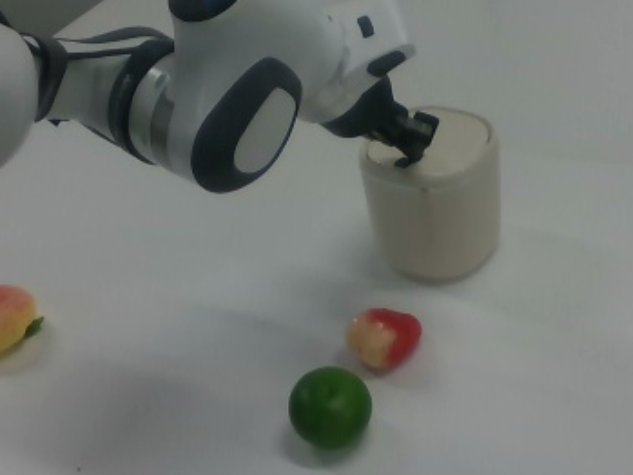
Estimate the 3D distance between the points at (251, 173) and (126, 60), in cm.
13.5
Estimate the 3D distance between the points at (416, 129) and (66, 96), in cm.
31.6
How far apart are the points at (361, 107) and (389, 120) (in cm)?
4.4
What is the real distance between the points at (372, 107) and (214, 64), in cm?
19.2
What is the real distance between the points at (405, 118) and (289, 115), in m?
0.176
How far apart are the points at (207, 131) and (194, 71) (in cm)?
4.5
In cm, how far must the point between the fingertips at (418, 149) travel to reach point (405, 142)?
5.0
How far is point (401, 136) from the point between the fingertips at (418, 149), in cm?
5.1
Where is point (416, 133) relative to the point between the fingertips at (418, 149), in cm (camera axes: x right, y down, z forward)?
-0.9, -1.2, -9.5
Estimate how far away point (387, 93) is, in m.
0.963
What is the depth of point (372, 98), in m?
0.946
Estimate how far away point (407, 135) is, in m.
1.044
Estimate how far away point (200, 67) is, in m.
0.803
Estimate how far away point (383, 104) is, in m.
0.960
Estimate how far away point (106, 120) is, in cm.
86.9
